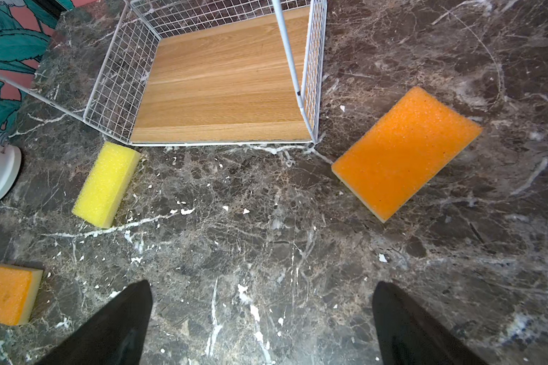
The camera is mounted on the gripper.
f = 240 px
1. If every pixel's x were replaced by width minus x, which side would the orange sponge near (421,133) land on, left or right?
left
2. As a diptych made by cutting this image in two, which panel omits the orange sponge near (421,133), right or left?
left
